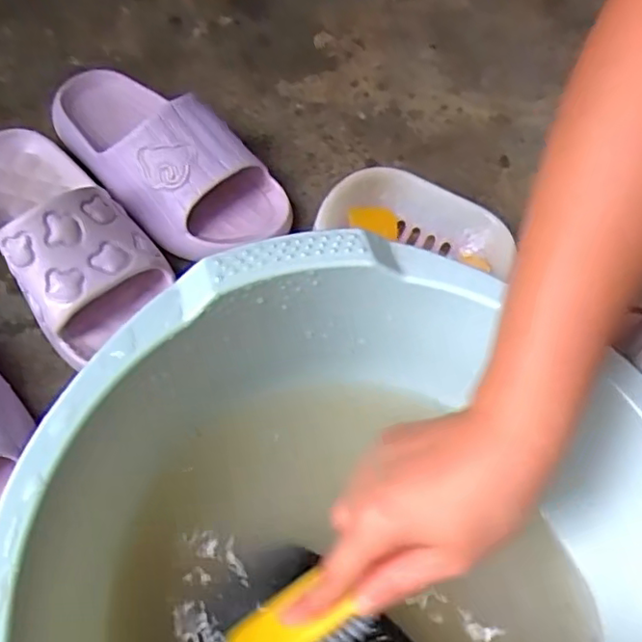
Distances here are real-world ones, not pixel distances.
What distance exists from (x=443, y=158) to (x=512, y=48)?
20.0cm

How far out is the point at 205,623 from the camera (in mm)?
367

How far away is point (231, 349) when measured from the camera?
386mm

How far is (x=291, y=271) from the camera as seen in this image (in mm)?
350

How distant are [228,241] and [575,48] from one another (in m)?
0.436

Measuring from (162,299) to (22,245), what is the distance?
0.168 meters

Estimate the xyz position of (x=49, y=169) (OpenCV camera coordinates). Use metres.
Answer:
(-0.235, -0.131, 0.554)

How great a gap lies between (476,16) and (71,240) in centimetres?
54.1

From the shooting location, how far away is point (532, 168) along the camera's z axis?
0.609 m

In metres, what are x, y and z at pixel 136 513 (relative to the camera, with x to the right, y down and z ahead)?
(-0.112, 0.117, 0.387)

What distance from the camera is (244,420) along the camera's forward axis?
1.403ft

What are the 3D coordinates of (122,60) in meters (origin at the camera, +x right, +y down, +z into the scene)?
(-0.209, -0.275, 0.677)

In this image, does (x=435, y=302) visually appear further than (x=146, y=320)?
Yes

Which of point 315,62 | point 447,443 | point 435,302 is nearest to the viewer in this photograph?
point 447,443

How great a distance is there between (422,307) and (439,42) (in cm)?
45.4

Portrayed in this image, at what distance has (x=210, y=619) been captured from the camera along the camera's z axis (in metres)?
0.367

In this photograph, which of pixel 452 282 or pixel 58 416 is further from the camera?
pixel 452 282

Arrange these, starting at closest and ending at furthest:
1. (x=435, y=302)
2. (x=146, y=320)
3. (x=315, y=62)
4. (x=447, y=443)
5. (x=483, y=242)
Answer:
(x=447, y=443), (x=146, y=320), (x=435, y=302), (x=483, y=242), (x=315, y=62)

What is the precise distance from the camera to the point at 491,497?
295 mm

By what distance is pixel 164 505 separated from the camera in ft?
1.313

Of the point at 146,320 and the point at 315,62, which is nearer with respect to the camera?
the point at 146,320

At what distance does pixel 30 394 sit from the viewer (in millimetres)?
475
